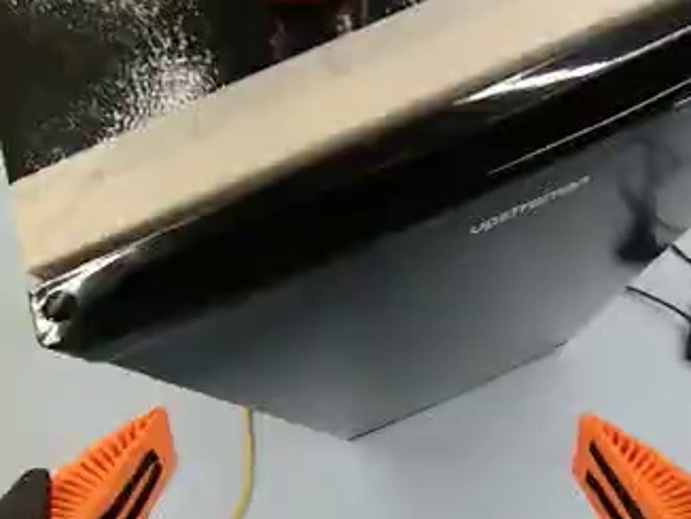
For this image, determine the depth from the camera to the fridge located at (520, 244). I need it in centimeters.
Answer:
32.4 centimeters
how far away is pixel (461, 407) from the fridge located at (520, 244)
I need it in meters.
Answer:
0.679 meters
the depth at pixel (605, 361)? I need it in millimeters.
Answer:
929 millimeters
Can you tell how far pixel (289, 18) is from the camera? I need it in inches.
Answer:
10.5 inches
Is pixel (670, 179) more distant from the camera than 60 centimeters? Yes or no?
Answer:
No
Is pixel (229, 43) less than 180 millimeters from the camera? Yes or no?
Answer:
No
